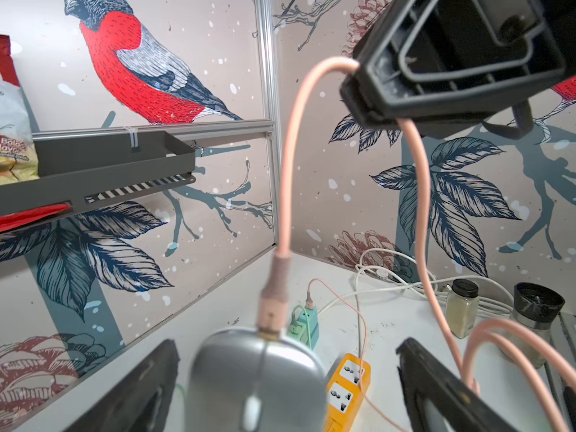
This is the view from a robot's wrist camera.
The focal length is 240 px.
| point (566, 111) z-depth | 0.443 m |
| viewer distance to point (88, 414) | 0.062 m |
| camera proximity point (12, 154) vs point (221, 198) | point (12, 154) |
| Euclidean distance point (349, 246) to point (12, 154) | 0.772 m |
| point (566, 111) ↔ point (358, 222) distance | 0.477 m |
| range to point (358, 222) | 0.766 m |
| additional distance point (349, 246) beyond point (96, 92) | 0.354 m |
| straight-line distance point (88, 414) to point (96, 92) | 0.580 m |
